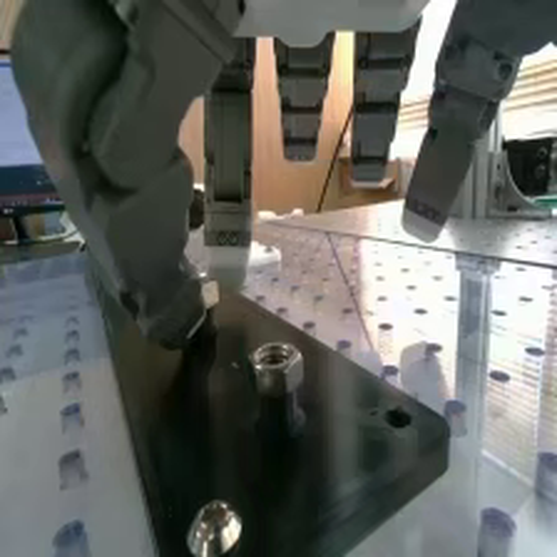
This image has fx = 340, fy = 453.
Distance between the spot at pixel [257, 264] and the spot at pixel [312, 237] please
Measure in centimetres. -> That's roughly 11.8 cm.
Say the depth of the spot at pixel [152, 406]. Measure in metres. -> Maybe 0.105 m.
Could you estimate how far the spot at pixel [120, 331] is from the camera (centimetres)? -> It's about 15.9 cm away.
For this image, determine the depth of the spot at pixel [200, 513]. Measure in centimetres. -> 6.6 cm.
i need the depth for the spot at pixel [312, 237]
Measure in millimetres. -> Roughly 383 mm from the viewpoint.
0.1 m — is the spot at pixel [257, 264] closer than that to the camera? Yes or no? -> no
